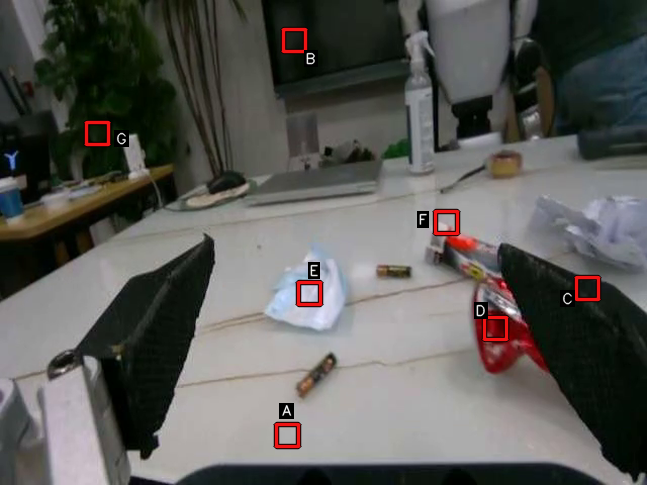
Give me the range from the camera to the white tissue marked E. Around 38.7 cm
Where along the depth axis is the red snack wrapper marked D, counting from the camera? Around 23.6 cm
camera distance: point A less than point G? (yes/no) Yes
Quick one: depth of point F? Around 49.5 cm
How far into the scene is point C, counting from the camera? Around 8.5 cm
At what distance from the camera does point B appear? Around 227.0 cm
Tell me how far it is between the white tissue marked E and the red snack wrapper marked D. Around 20.6 cm
